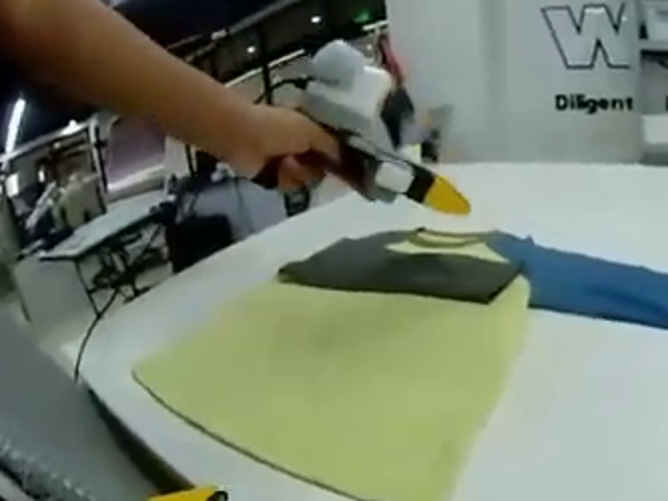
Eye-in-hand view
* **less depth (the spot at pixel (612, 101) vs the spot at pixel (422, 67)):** the spot at pixel (612, 101)
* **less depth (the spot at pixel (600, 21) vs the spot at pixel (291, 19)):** the spot at pixel (600, 21)
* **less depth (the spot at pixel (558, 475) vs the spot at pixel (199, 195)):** the spot at pixel (558, 475)
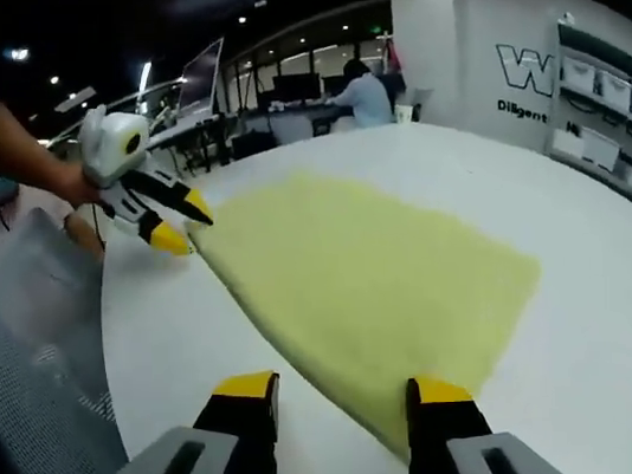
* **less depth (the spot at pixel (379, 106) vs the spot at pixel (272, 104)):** the spot at pixel (379, 106)
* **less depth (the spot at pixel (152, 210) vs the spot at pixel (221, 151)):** the spot at pixel (152, 210)
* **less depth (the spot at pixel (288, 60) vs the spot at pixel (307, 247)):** the spot at pixel (307, 247)
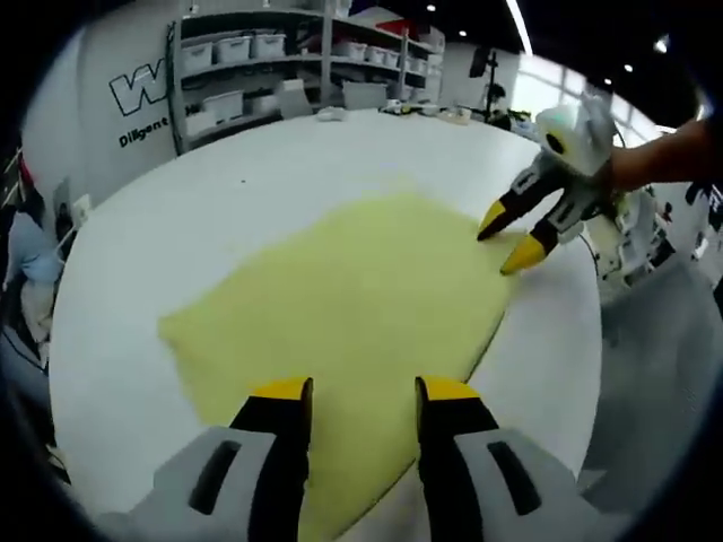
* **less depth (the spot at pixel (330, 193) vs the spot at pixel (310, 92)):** the spot at pixel (330, 193)
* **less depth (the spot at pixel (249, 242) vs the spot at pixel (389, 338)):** the spot at pixel (389, 338)
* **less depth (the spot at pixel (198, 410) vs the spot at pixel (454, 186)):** the spot at pixel (198, 410)
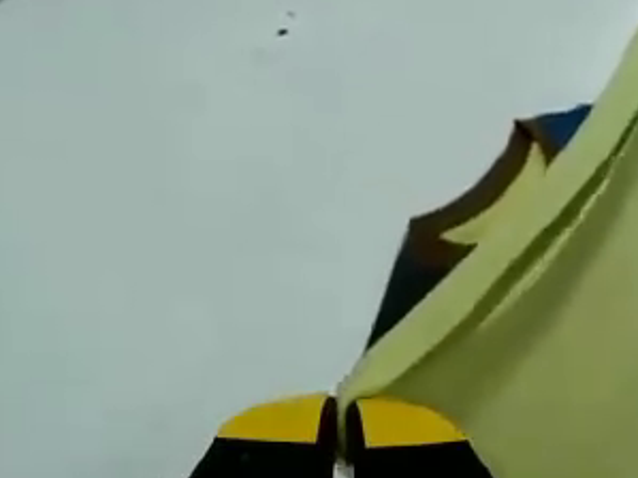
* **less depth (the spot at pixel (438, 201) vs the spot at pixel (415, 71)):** the spot at pixel (438, 201)
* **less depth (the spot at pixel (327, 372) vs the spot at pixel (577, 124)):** the spot at pixel (327, 372)
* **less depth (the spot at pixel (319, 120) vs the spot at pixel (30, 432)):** the spot at pixel (30, 432)
